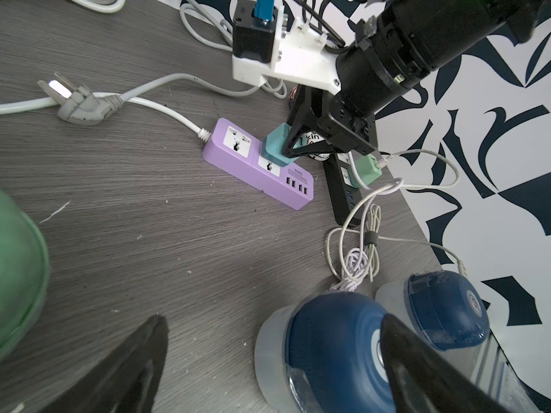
### If this photo were mirrored by mistake, on which side of the purple power strip located at (231, 151) would the black power strip located at (345, 194) appear, left or right?
A) right
B) left
B

### To push the black power strip located at (345, 194) closer to the purple power strip located at (231, 151), which way in the camera image should the gripper shove it, right or left?
A) right
B) left
B

